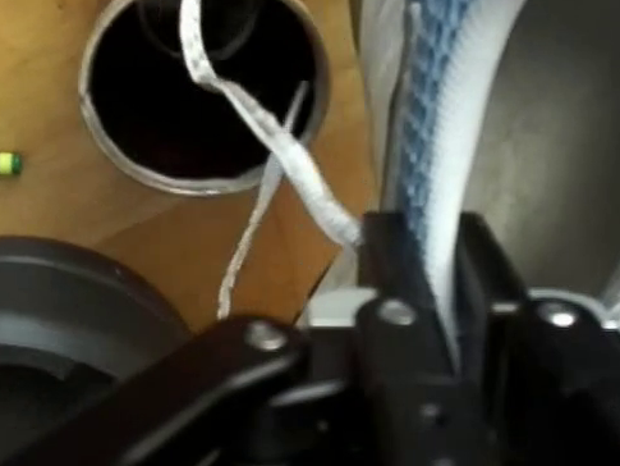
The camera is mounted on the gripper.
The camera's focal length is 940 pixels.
Tell me the distance from the viewpoint to the spot at x=511, y=183. (Unit: mm)

207

What's the range from the camera to the spot at x=531, y=92? (Unit: mm)

197

What's the distance from my viewpoint to the mug near x=159, y=103? (Unit: mm)

322

Estimate how far the spot at x=251, y=19 lies from the mug near x=159, y=103 in the physical scene. (Unit: mm)

48

Depth check: which is nearer the camera, the spot at x=393, y=297 or the spot at x=129, y=338?

spot at x=393, y=297

